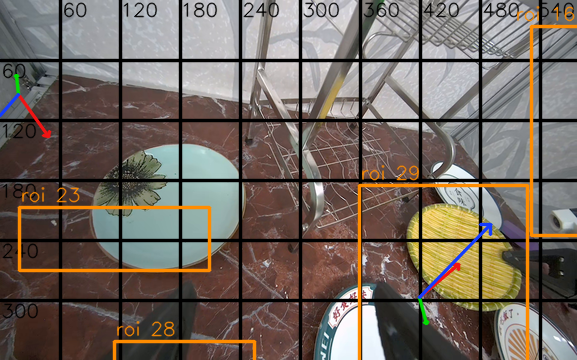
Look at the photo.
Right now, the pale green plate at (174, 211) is twenty-seven centimetres from the gripper tips.
